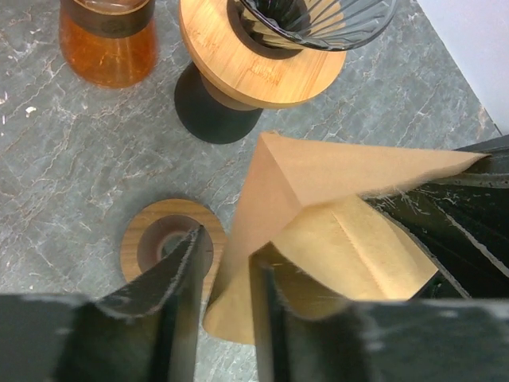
* **gripper tip distance to the brown paper coffee filter at column 340, row 170:** 5.7cm.
* **sideways alignment to the amber jar at column 106, row 27:** Left 8.7cm.
* **forward reach from the jaw tips to the amber jar at column 106, row 27:** 16.9cm.
